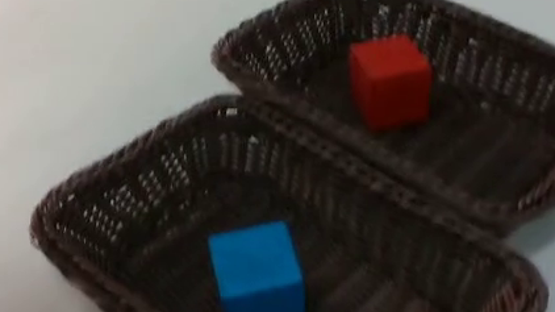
1. How wide is the red cube at [388, 69] from the gripper's point of view? Tell me briefly.
Just about 6.2 centimetres.
2. Determine whether the red cube at [388, 69] or the blue cube at [254, 260] is closer to the camera. Tell me briefly.
The blue cube is closer to the camera.
